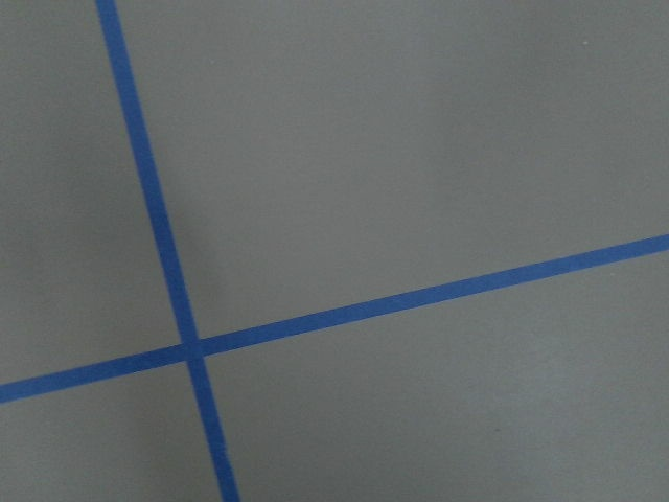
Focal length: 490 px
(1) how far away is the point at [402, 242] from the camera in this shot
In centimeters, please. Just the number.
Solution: 29
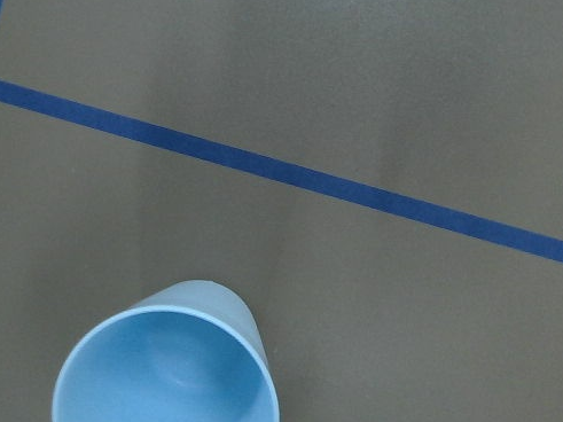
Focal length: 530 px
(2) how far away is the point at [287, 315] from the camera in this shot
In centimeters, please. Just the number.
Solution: 26
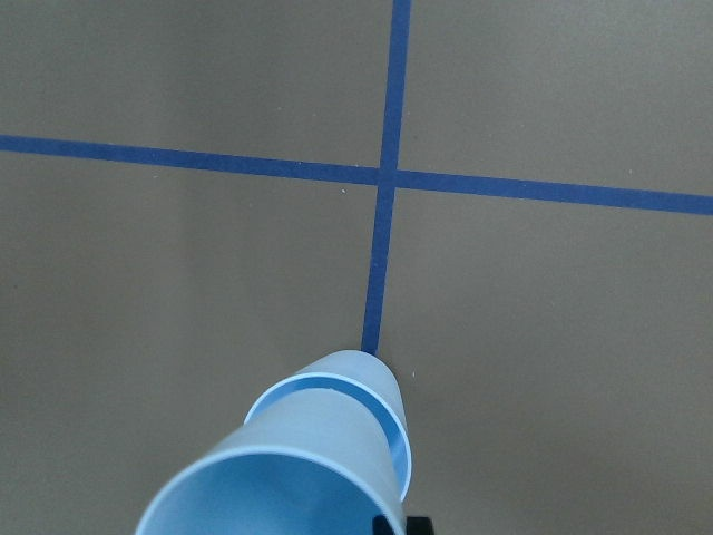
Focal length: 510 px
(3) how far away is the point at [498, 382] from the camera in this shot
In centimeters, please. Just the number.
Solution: 29
